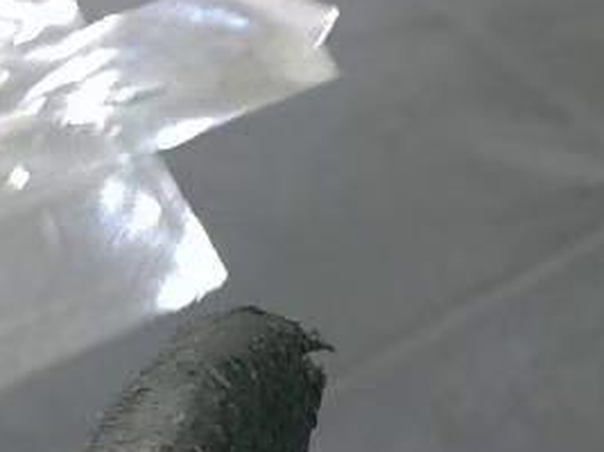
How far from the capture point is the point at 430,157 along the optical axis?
7.93 inches

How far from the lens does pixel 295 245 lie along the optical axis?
191 mm

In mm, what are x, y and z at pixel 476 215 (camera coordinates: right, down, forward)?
(36, -2, 188)

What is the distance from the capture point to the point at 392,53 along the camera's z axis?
8.99 inches

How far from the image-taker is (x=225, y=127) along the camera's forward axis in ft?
0.72

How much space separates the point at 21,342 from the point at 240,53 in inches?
3.64

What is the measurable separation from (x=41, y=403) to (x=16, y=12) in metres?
0.13

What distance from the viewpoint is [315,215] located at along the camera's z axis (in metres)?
0.20

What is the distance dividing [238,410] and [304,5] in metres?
0.18

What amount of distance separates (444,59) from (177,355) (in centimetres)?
15.8

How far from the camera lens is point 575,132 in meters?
0.20

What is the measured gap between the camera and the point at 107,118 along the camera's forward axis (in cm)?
22.8

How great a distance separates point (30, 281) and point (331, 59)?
0.09m

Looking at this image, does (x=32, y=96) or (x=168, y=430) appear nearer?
(x=168, y=430)

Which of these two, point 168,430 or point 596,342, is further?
point 596,342

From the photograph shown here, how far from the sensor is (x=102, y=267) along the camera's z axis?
196mm

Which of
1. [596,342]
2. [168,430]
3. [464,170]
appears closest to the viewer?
[168,430]

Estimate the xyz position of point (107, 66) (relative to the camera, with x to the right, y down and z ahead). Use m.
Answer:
(-0.048, -0.040, 0.242)

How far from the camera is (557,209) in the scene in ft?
0.60

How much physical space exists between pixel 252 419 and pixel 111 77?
172mm

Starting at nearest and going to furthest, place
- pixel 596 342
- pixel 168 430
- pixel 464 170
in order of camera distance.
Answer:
pixel 168 430 < pixel 596 342 < pixel 464 170

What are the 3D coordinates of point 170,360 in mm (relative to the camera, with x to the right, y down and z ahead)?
(-11, 12, 81)
